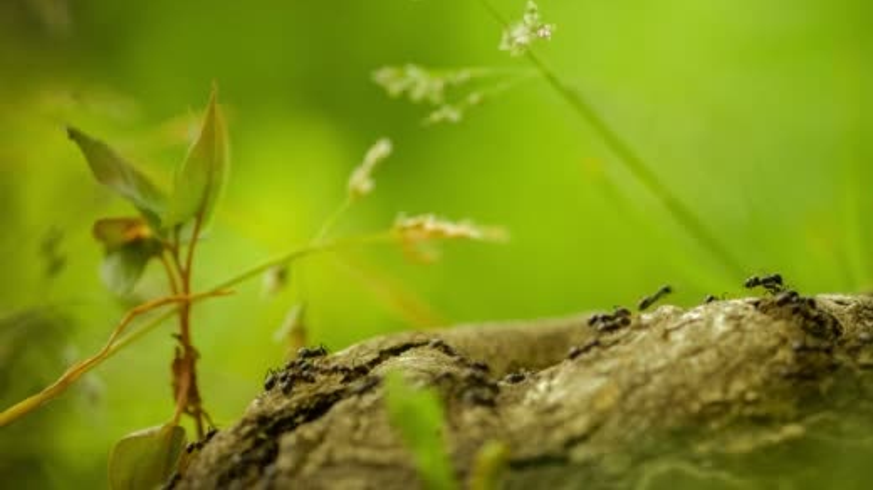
From where this photo was taken, how far away is the thin plant stem at (611, 138)? Round it. Answer in a sentence.
=> The camera is separated from the thin plant stem at (611, 138) by 9 inches.
From where this photo was taken, how far away is the green leaf at (202, 172)? Round it. Answer in a sentence.
=> The camera is separated from the green leaf at (202, 172) by 8 inches.
From where this photo was taken, how far away is the point at (739, 410)? Round it. Answer in a sentence.
=> The camera is separated from the point at (739, 410) by 6 inches.
From where this photo was taken, how far away is the point at (569, 391)? Round it. Answer in a sentence.
=> The camera is separated from the point at (569, 391) by 6 inches.
